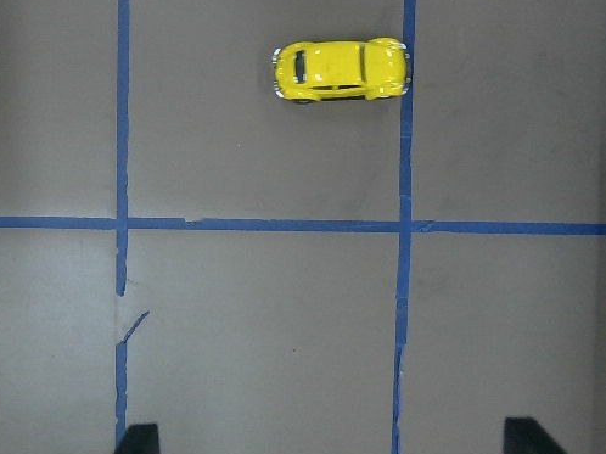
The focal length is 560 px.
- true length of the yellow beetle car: 4.4 inches
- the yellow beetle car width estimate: 1.8 inches
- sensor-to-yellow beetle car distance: 18.0 inches
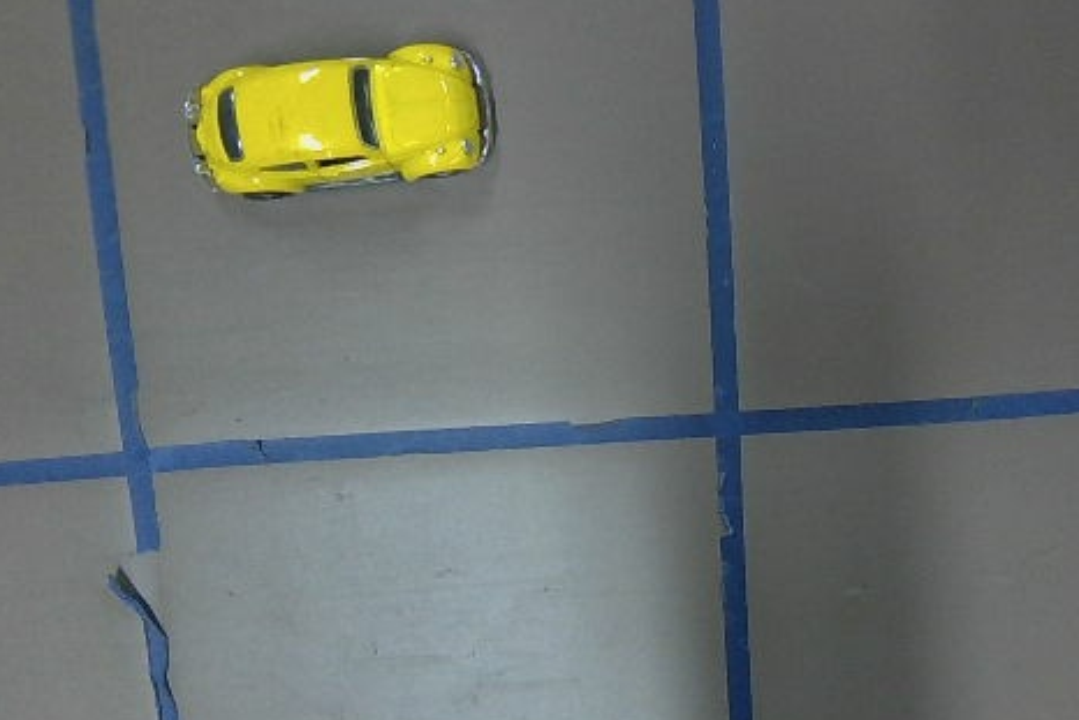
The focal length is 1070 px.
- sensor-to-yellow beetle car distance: 15.5 inches
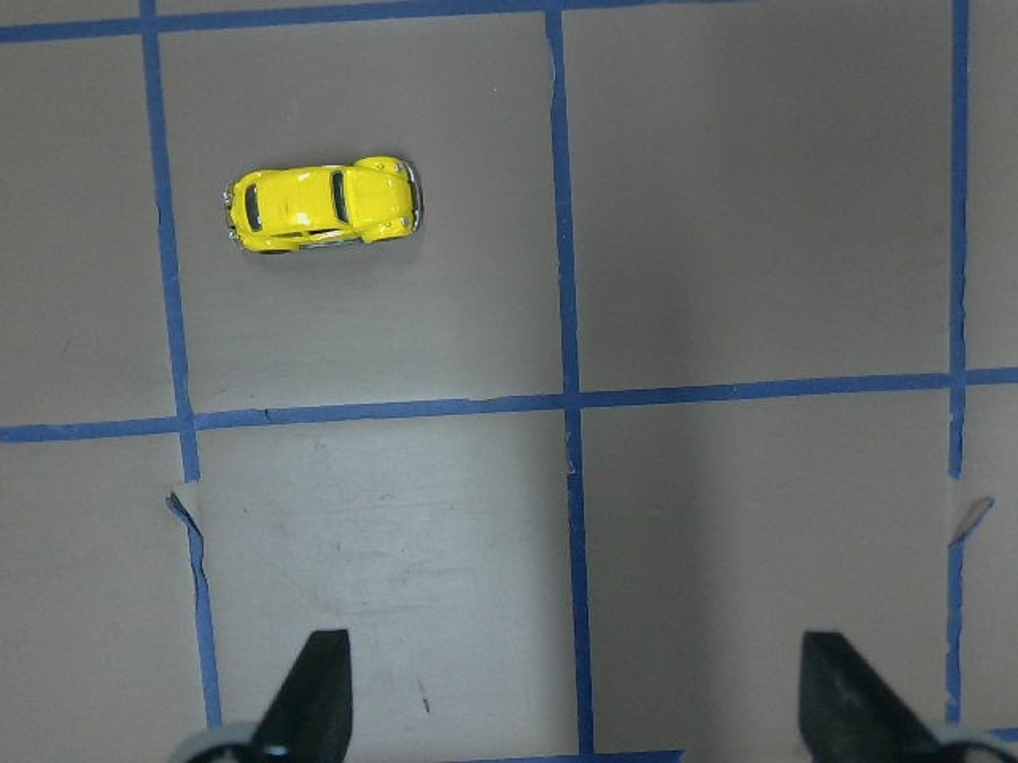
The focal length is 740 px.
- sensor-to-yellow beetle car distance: 16.5 inches
